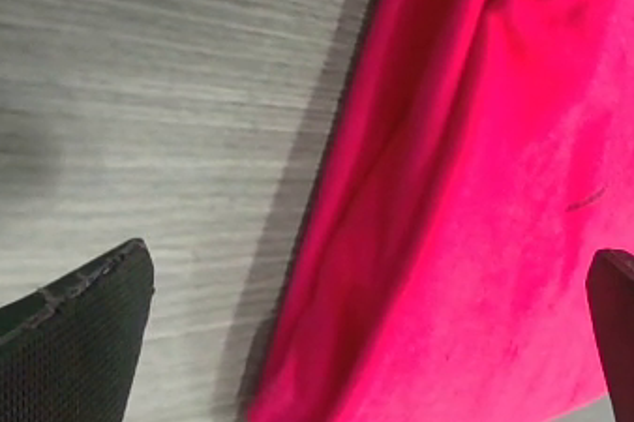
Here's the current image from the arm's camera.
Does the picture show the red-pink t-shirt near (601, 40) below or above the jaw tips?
above
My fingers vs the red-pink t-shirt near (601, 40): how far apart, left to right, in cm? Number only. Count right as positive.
5.5
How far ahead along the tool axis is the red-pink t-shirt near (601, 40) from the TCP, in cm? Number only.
5.9
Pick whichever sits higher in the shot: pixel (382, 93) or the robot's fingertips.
pixel (382, 93)
